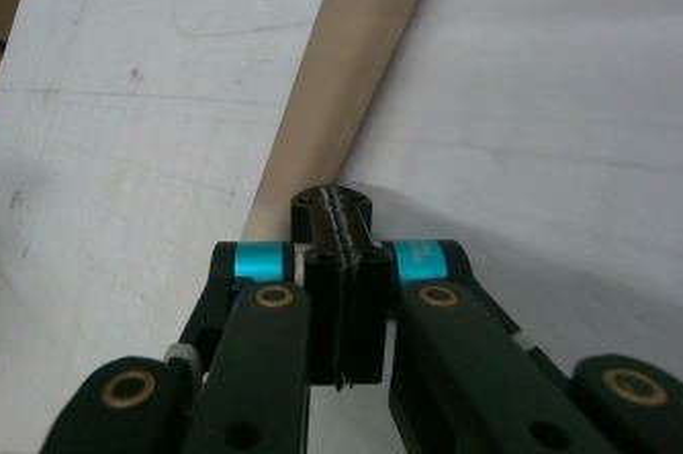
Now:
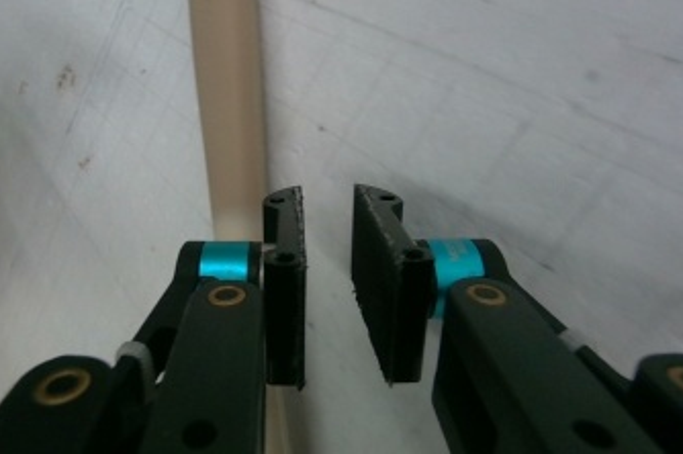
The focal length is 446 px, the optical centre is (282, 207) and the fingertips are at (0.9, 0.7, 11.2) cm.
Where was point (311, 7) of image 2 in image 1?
[133, 97]
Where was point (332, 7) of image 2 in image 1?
[141, 93]
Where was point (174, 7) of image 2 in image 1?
[72, 126]
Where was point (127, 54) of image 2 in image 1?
[48, 167]
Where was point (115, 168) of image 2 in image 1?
[41, 248]
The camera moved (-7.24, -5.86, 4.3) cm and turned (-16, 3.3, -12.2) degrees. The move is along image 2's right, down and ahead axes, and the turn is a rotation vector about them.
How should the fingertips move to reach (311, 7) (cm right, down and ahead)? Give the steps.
In image 1: (133, 97)
Lens distortion: small
Corrected for the turn = (133, 97) rotated by (16, -3.3, 12.2) degrees = (128, -91)
Parallax in x = 128 - 311 = -183 px
Pixels from centre = 128 - 282 = -154 px
Depth = (focal length * move right - pixels from centre * move ahead) / parallax = (446 * (-7.24) - (-154) * 4.3) / (-183) = (-3229.04 - (-662.2)) / (-183) = -2566.84 / (-183) = 14.0 cm
Right of the camera = (x - centre x) * depth / focal length = (311 - 282) * 14.0 / 446 = 0.9 cm
Down from the camera = (y - centre y) * depth / focal length = (7 - 207) * 14.0 / 446 = -6.3 cm
Offset = (right, down, depth) - fingertips = (0.9, -6.3, 14.0) - (0.9, 0.7, 11.2) = (0.0, -7.0, 2.8) cm
Would closing now pinch that exact spot? no
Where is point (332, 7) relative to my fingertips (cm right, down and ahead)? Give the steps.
In image 1: (141, 93)
Lens distortion: small
Corrected for the turn = (141, 93) rotated by (16, -3.3, 12.2) degrees = (137, -94)
Parallax in x = 137 - 332 = -195 px
Pixels from centre = 137 - 282 = -145 px
Depth = (focal length * move right - pixels from centre * move ahead) / parallax = (446 * (-7.24) - (-145) * 4.3) / (-195) = (-3229.04 - (-623.5)) / (-195) = -2605.54 / (-195) = 13.4 cm
Right of the camera = (x - centre x) * depth / focal length = (332 - 282) * 13.4 / 446 = 1.5 cm
Down from the camera = (y - centre y) * depth / focal length = (7 - 207) * 13.4 / 446 = -6.0 cm
Offset = (right, down, depth) - fingertips = (1.5, -6.0, 13.4) - (0.9, 0.7, 11.2) = (0.6, -6.7, 2.2) cm
Would closing now pinch that exact spot? no
